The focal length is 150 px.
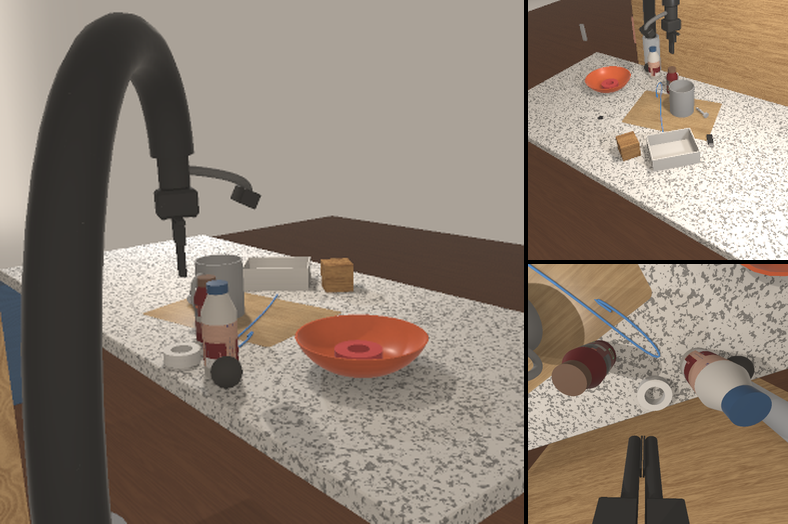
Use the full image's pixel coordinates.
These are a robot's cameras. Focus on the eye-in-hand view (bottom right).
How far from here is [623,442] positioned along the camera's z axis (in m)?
0.70

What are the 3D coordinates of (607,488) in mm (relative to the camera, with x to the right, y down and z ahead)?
(-188, 346, 517)

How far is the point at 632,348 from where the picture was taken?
8.34 inches

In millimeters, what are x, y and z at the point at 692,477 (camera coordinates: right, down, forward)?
(104, 261, 471)

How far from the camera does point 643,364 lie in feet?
0.73

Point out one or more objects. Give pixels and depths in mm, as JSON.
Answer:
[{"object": "bottle", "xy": [725, 387], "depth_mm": 126}]

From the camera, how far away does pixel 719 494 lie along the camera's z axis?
41.1 cm

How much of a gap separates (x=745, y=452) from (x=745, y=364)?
1.324 ft

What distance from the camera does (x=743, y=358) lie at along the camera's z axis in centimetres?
20.4

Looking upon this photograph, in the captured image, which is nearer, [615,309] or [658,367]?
[615,309]

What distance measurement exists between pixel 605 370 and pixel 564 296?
0.385 feet

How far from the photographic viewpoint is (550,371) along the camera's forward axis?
0.21 m

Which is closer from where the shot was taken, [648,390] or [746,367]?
[746,367]

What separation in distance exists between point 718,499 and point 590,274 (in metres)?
0.54

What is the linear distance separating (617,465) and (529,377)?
54.3 centimetres

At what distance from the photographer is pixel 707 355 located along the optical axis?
0.17 metres

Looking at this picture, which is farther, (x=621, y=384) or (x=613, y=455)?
(x=613, y=455)

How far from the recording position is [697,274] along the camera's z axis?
0.595ft
